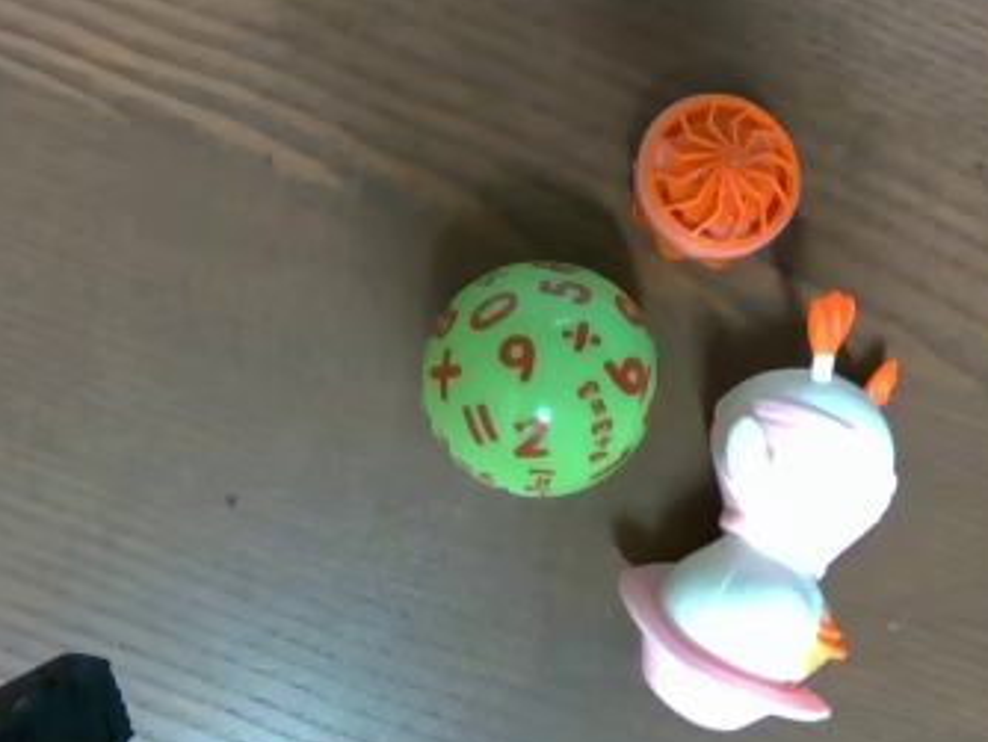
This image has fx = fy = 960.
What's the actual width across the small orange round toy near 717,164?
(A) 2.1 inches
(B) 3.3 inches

A

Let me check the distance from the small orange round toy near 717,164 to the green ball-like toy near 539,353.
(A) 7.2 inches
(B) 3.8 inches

B

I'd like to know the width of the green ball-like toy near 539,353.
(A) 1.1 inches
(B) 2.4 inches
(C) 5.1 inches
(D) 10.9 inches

B

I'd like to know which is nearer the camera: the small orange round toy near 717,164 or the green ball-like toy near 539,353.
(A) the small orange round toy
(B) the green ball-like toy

B

